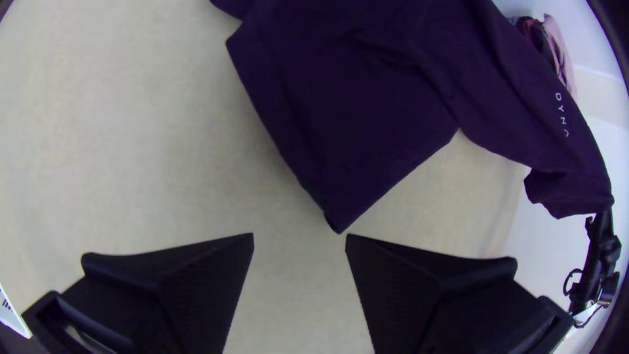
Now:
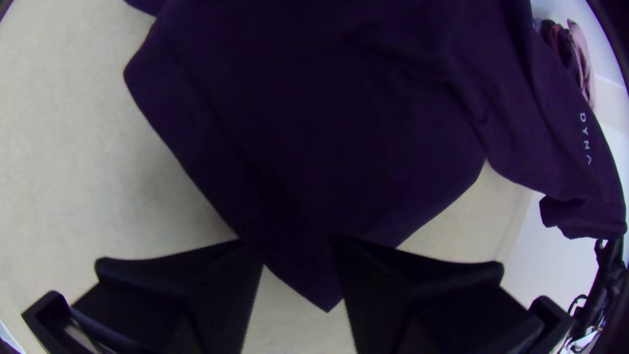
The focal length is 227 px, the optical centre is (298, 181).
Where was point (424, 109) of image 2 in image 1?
[398, 87]
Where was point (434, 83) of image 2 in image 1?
[406, 69]
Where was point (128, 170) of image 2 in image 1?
[199, 111]
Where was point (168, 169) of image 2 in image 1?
[228, 112]
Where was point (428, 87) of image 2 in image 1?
[401, 72]
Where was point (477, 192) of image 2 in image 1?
[457, 160]
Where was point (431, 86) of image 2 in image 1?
[404, 71]
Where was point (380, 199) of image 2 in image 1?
[370, 146]
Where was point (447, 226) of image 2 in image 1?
[431, 185]
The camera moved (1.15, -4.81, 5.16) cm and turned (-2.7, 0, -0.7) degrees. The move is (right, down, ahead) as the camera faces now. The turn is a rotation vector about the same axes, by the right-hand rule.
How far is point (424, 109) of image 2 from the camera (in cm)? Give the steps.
Same point in image 1: (398, 87)
Lens distortion: too large to triangulate
Estimated depth ≈ 12.7 cm
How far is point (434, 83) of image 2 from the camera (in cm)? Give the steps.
Same point in image 1: (406, 69)
Lens distortion: too large to triangulate
Estimated depth ≈ 12.7 cm
